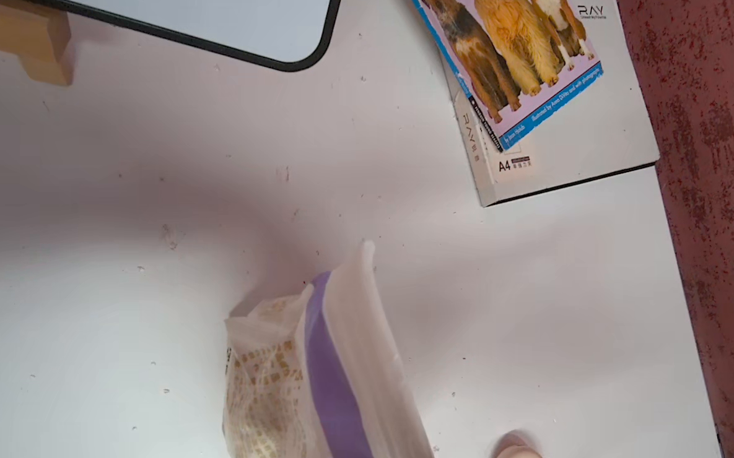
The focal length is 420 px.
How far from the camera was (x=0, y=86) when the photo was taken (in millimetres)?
259

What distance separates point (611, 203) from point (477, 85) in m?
0.19

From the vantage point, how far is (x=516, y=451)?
0.979ft

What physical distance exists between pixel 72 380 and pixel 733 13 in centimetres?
63.7

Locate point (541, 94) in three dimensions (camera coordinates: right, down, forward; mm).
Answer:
(152, -108, 368)

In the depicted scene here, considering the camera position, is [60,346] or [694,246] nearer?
[60,346]

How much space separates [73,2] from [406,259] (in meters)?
0.23

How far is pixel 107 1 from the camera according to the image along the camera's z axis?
0.23 m

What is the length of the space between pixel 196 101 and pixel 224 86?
21 mm

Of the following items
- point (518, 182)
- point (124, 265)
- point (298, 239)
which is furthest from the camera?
point (518, 182)

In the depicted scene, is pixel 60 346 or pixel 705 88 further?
pixel 705 88

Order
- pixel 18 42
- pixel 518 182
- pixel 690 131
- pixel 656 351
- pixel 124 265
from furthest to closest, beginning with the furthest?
pixel 690 131, pixel 656 351, pixel 518 182, pixel 124 265, pixel 18 42

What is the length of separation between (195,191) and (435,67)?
0.712 feet

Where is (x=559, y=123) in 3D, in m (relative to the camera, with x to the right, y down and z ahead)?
(0.176, -0.088, 0.383)

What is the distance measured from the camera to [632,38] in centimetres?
52.8

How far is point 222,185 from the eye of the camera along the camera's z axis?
0.944 ft

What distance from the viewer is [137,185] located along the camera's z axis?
0.27 metres

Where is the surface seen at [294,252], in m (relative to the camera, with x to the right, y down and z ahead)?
(-0.049, 0.017, 0.293)

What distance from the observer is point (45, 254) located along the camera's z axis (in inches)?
9.72

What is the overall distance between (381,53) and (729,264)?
0.43 metres

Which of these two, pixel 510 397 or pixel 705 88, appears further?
pixel 705 88

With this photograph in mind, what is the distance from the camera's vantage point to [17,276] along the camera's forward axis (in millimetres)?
240

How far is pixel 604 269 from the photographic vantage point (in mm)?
386
